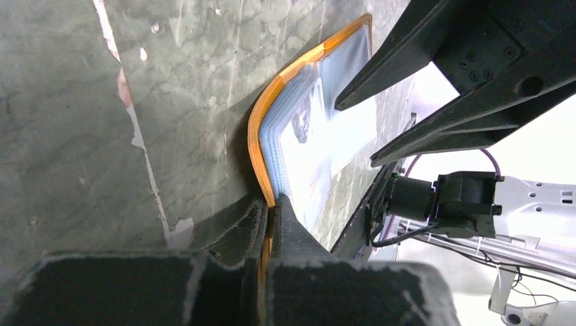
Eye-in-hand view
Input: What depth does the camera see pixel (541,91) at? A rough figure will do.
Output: 12 cm
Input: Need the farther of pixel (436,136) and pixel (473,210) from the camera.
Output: pixel (473,210)
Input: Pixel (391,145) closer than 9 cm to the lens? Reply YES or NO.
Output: NO
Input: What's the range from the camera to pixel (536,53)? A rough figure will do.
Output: 12 cm
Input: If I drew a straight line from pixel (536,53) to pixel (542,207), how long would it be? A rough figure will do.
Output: 30 cm
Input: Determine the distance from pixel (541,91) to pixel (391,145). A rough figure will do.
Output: 7 cm
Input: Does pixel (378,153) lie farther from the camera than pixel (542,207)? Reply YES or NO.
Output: NO
